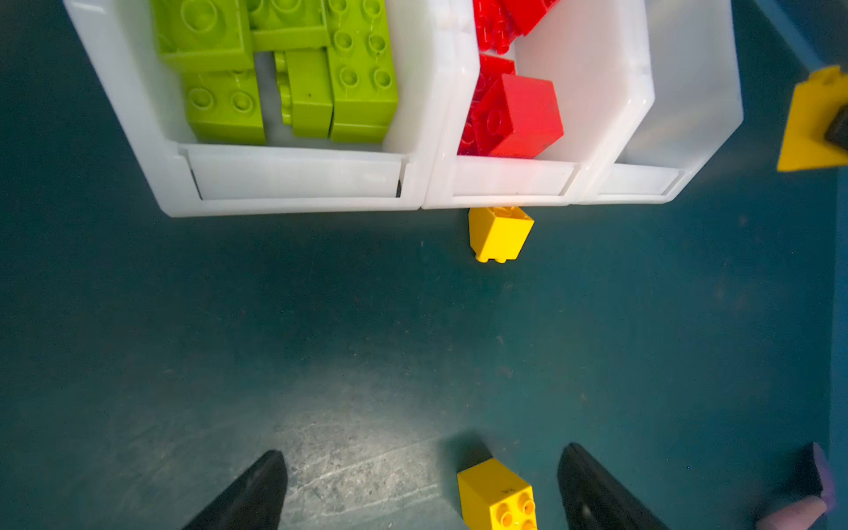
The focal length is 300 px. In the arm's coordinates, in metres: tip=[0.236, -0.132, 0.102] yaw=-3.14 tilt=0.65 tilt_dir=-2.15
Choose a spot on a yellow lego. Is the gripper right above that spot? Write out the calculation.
Yellow lego: pixel (499, 227)
Where the gripper would land: (354, 390)
Error right in the image ≈ 0.085 m
Error up in the image ≈ 0.094 m
Image right, in the arm's axes = (cos(yaw), sin(yaw)) = (cos(-3.14), sin(-3.14)) = (-1.000, -0.002)
Image up, in the arm's axes = (-sin(yaw), cos(yaw)) = (0.002, -1.000)
Move = error right × image right + error up × image up = 0.085 × (-1.000, -0.002) + 0.094 × (0.002, -1.000) = (-0.085, -0.094) m
Goal = tip + move = (0.236, -0.132) + (-0.085, -0.094) = (0.151, -0.226) m
Length of the move = √((-0.085)² + (-0.094)²) = 0.127 m
Lined up (within 0.02 m)? 0.127 ≥ 0.02, so no
